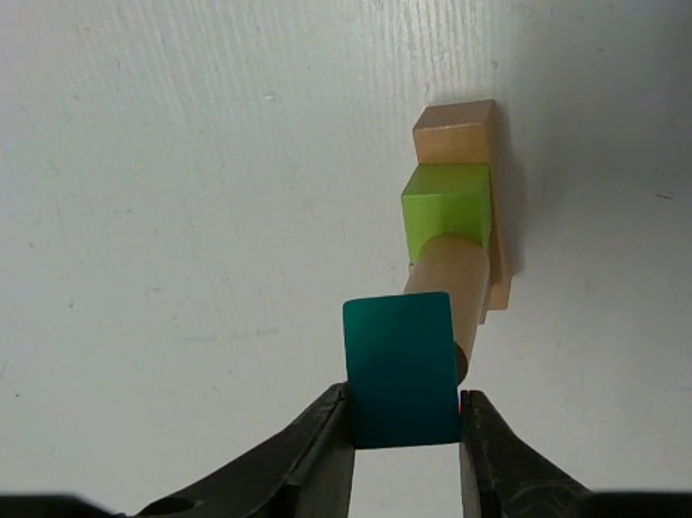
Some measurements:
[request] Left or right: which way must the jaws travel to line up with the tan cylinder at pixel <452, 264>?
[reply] Right.
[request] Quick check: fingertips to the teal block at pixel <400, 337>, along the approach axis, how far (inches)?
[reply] 0.3in.
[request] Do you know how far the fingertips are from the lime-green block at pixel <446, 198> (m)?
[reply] 0.068m.
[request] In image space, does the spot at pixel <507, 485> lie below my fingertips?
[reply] Yes.
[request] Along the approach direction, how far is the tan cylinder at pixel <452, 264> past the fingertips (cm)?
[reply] 4.5cm.
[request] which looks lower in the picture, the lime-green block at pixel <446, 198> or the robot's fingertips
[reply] The robot's fingertips.
